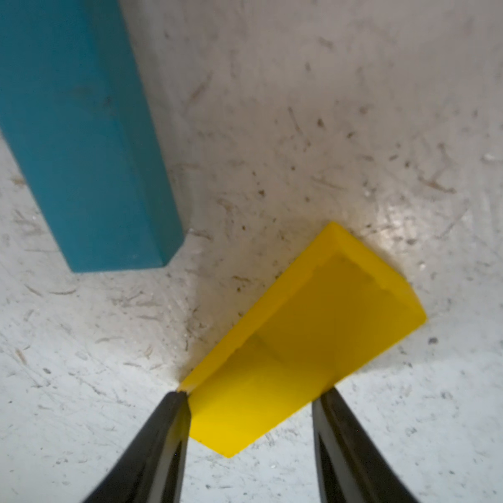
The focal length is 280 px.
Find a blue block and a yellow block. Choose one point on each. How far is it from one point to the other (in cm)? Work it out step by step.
Blue block: at (48, 55), depth ≈ 5.5 cm
Yellow block: at (339, 306), depth ≈ 7.0 cm
Gap across the image ≈ 7.9 cm
Depth gap = 7.0 − 5.5 = 1.5 cm
Straight-line distance = √(gap across the image² + depth gap²) = √(7.9² + 1.5²) = 8.0 cm
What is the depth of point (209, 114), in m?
0.067
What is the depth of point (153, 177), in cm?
6.8
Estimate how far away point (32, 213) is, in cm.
8.5
